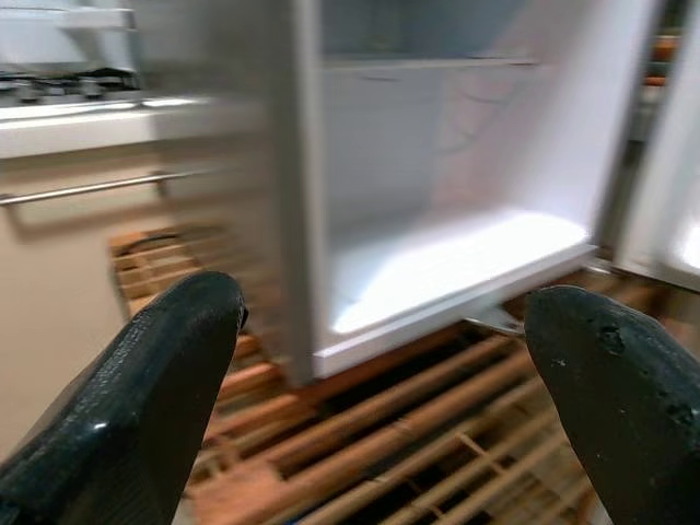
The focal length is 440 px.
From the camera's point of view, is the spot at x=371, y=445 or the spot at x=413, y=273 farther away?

the spot at x=413, y=273

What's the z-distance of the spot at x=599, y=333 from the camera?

~76mm

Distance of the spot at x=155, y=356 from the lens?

~65mm

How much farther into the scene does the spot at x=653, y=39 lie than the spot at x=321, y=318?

~77mm

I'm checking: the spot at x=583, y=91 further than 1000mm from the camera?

no

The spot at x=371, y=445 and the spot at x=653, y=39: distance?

~429mm

